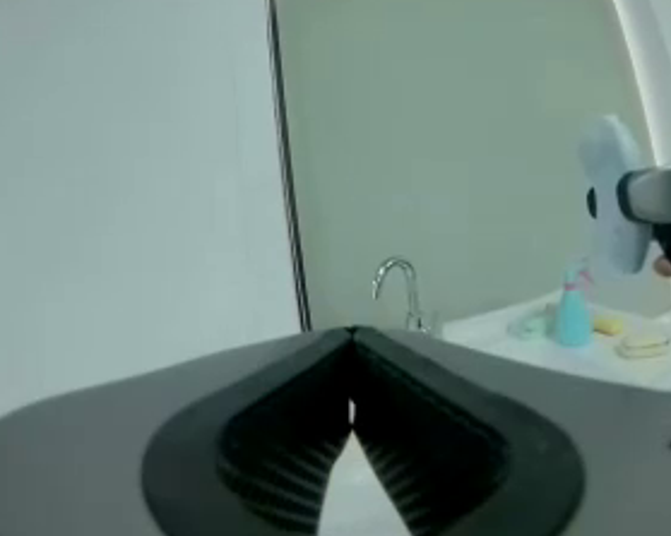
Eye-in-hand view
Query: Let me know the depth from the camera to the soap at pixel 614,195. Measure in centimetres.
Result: About 16.2 cm.
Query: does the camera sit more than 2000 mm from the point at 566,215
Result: No.
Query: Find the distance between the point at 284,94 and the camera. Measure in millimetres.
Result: About 1006 mm.
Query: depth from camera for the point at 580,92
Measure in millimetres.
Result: About 1134 mm.
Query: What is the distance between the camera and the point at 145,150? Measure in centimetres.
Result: About 81.0 cm.
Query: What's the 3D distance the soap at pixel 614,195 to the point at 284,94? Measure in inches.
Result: About 40.3 in.
